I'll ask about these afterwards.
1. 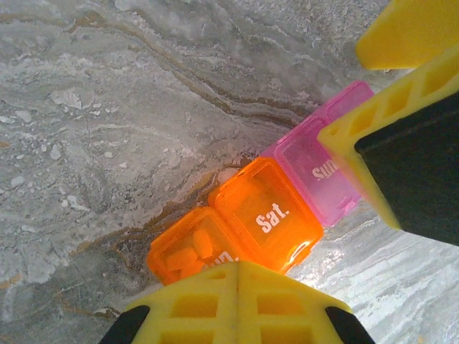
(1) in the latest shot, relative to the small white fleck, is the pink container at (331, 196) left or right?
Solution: right
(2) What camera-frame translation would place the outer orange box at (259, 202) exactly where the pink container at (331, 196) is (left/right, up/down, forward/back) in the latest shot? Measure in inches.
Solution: 1.1 inches right, 0.1 inches up, 0.3 inches forward
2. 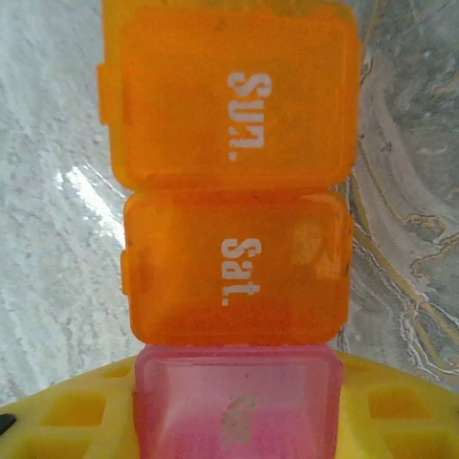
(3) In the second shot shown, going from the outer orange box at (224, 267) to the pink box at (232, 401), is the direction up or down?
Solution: down
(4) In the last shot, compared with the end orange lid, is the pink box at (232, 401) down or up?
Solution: down
